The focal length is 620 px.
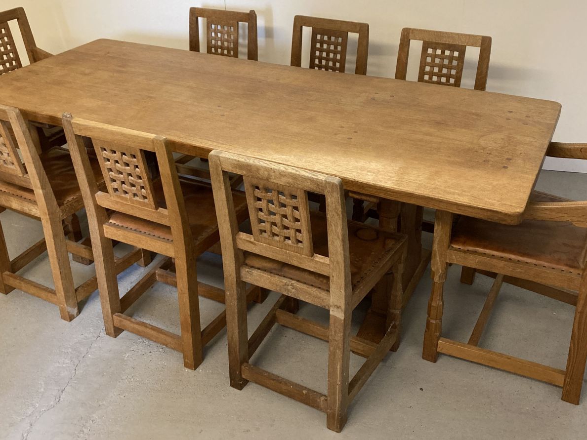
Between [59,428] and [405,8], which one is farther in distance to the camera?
[405,8]

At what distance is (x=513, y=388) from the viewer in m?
2.29

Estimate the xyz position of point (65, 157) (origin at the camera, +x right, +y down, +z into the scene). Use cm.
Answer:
(-105, -29, 286)

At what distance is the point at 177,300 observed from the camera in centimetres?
282

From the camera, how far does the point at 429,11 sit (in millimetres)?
3536

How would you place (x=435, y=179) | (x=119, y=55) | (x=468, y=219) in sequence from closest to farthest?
1. (x=435, y=179)
2. (x=468, y=219)
3. (x=119, y=55)

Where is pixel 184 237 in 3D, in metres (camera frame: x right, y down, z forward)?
(-0.38, 0.06, 2.18)

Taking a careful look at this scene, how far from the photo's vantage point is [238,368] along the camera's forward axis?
2264 mm

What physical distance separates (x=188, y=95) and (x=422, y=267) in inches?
50.9

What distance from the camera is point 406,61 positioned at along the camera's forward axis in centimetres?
302

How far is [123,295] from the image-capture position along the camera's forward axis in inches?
112

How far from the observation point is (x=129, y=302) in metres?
2.67

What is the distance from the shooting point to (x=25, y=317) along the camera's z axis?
8.97ft

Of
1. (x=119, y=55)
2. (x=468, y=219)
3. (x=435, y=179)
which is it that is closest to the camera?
(x=435, y=179)

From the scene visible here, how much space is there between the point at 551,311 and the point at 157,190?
1770mm

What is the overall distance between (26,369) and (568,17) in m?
3.19

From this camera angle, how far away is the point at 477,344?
247 centimetres

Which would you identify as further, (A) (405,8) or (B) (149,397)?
(A) (405,8)

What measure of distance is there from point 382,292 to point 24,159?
150cm

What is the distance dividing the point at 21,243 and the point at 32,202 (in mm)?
829

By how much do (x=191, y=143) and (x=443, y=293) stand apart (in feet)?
4.21

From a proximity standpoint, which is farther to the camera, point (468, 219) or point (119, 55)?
point (119, 55)

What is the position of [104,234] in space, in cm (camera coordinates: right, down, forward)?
(-72, 6, 236)
